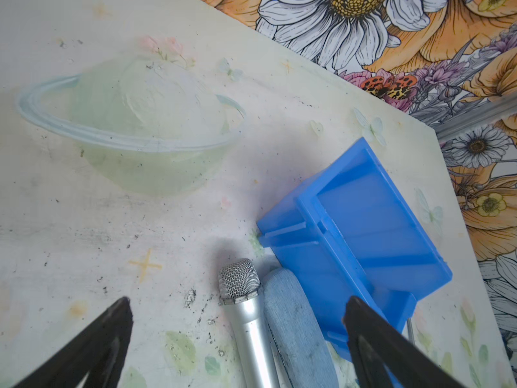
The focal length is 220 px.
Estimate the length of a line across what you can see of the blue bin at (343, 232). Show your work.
True span ≈ 16.9 cm
Edges: (302, 287), (412, 213)
Apparent span = √((412 - 302)² + (287 - 213)²) = 133 px
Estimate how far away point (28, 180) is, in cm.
21.1
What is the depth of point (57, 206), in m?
0.214
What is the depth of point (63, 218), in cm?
21.4
